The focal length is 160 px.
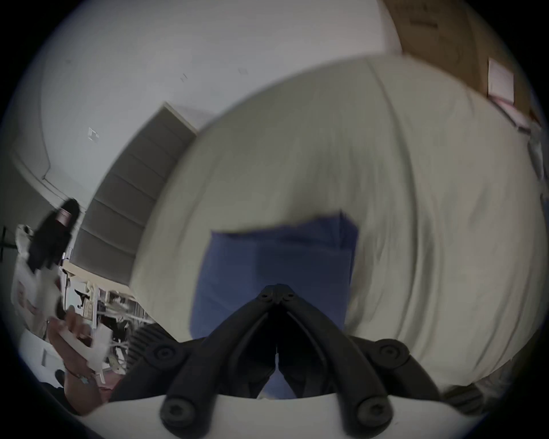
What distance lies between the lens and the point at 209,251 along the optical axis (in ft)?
0.893

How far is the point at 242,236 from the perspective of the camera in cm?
24.1

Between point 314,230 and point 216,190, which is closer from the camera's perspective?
point 314,230

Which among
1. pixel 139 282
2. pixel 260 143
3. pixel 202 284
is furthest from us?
pixel 139 282

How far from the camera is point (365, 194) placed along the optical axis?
16.8 centimetres

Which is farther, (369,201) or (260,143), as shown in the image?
(260,143)

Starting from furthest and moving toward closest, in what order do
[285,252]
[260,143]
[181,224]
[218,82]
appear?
1. [218,82]
2. [181,224]
3. [260,143]
4. [285,252]

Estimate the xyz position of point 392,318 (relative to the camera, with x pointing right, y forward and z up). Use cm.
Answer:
(10.7, 10.3, -8.9)

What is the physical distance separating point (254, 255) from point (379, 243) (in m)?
0.152

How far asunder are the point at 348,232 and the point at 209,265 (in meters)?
0.223

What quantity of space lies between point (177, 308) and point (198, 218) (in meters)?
0.204

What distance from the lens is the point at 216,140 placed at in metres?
0.511

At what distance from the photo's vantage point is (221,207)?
30.4 centimetres

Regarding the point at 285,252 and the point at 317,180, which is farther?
the point at 317,180

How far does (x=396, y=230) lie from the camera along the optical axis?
13.4 cm

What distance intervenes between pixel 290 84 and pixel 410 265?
61.1 centimetres

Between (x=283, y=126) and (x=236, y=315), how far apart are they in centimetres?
35.3

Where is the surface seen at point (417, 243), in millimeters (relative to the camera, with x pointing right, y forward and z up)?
(139, 117, -23)

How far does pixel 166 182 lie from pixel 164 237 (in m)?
0.491

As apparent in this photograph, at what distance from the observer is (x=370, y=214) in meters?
0.156

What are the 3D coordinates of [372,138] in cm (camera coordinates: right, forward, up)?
(14.3, 19.0, 11.9)

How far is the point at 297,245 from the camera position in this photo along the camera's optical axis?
7.39 inches

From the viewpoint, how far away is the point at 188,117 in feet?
3.191
